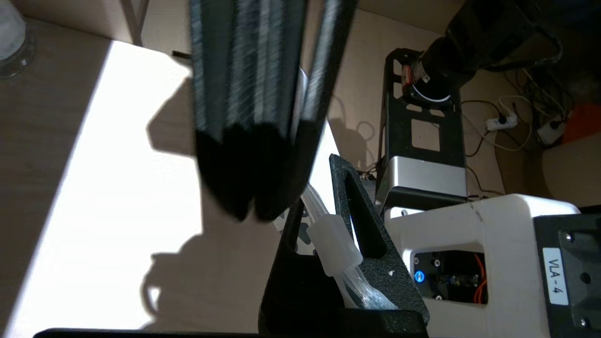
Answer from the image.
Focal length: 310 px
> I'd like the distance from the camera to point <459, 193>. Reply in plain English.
Around 49.4 centimeters.
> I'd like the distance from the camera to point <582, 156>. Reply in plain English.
Around 120.3 centimeters.
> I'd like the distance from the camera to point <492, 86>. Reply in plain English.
Around 145.3 centimeters.
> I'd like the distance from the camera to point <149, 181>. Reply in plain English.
Around 25.1 centimeters.
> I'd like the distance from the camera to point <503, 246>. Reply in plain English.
Around 26.4 centimeters.
